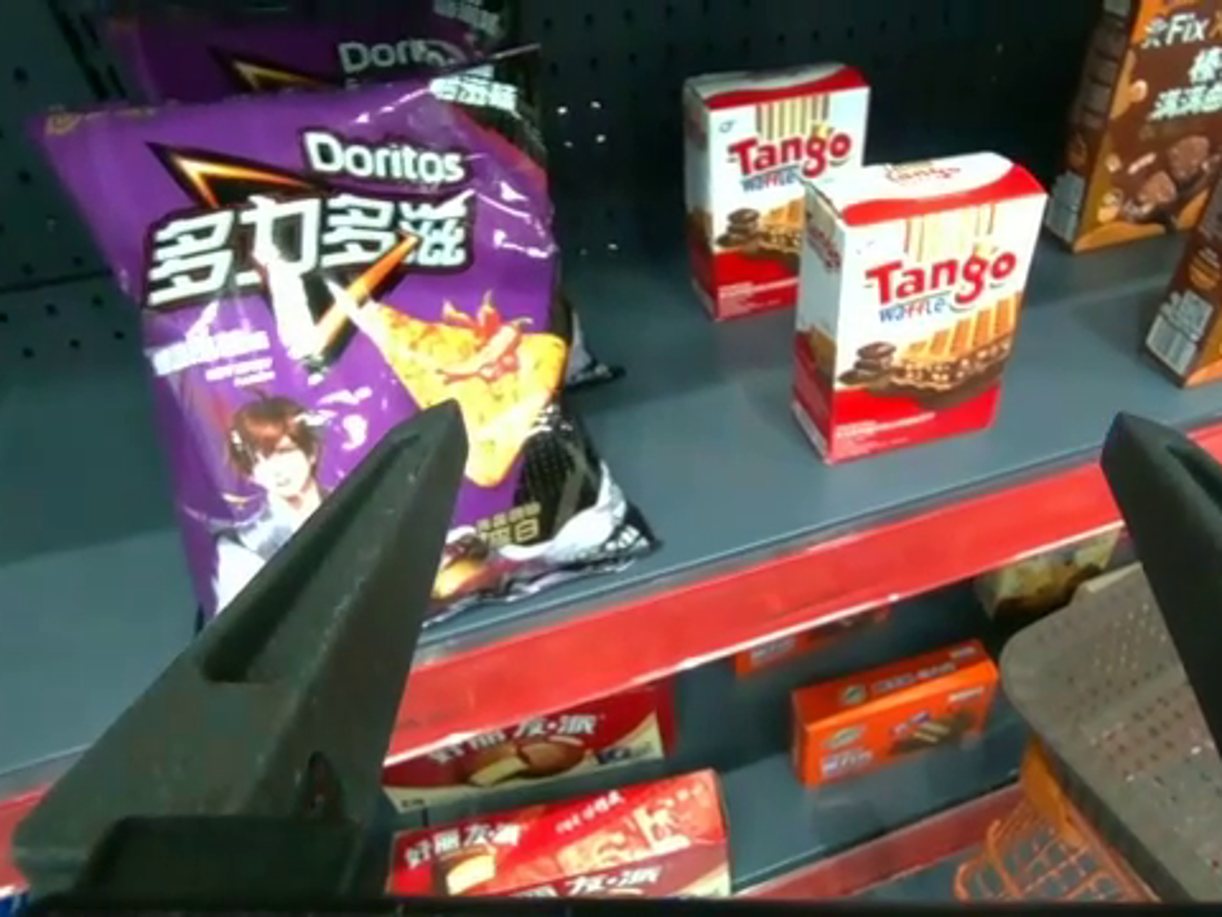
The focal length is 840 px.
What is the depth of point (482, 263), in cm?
35.7
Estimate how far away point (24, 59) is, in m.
0.414
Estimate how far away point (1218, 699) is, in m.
0.097
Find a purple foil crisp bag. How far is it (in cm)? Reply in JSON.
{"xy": [319, 220], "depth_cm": 31.6}
